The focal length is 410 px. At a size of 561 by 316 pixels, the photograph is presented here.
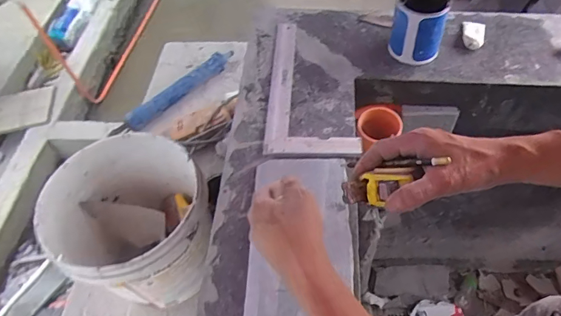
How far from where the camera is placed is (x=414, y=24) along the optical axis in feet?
2.398

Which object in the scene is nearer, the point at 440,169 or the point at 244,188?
the point at 440,169

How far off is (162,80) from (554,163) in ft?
4.639

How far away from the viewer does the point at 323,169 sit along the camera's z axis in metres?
0.668

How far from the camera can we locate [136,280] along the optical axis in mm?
811

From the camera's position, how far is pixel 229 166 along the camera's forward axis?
71.6cm

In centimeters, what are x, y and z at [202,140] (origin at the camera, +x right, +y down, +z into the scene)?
(-22.3, -5.1, 122.8)

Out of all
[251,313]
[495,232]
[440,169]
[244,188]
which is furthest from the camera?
[495,232]

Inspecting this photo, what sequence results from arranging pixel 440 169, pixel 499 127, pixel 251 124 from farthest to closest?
pixel 499 127 → pixel 251 124 → pixel 440 169

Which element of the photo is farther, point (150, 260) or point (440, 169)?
point (150, 260)

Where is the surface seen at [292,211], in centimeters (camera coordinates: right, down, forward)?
(1.3, 5.1, 39.9)

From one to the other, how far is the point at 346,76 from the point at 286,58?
0.430 ft

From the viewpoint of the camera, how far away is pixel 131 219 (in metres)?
0.997

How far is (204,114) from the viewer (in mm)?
1269

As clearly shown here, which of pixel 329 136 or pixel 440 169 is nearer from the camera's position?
pixel 440 169

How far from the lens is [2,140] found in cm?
224.4

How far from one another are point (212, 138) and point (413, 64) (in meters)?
0.645

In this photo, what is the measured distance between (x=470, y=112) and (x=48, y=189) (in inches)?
34.65

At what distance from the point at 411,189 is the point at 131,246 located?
791 mm

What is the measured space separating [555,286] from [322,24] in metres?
1.531

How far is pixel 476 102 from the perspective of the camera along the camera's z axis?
824 mm

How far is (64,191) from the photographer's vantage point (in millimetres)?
914

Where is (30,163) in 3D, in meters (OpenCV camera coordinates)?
(-1.305, 0.024, 2.318)
